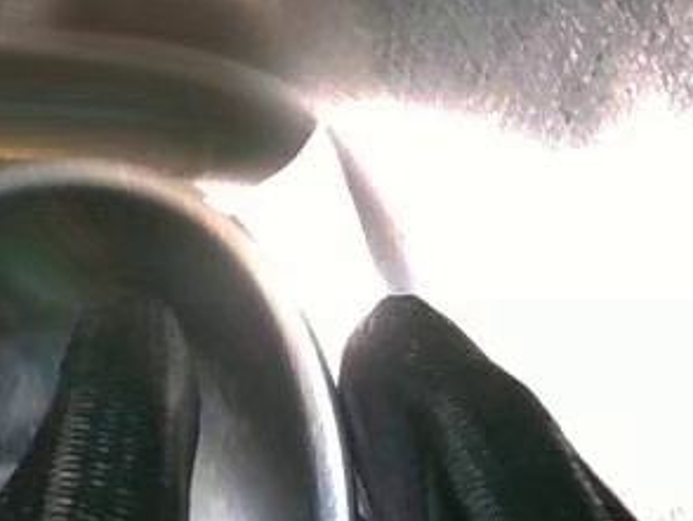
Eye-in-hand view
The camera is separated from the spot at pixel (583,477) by 7 cm.
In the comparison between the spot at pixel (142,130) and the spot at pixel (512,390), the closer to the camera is the spot at pixel (512,390).
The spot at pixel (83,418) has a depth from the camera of 7 cm.
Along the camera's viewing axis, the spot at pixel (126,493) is 7 cm out.
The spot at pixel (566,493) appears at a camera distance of 7 cm.
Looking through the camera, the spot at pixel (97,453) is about 7 cm away.
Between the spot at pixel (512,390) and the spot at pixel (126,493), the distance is 3 cm.
